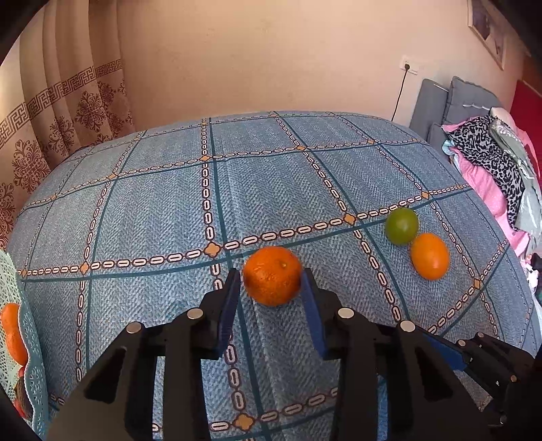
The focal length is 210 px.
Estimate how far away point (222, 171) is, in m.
0.221
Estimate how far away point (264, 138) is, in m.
0.281
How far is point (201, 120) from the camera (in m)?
0.334
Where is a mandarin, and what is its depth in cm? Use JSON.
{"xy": [272, 275], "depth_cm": 11.9}
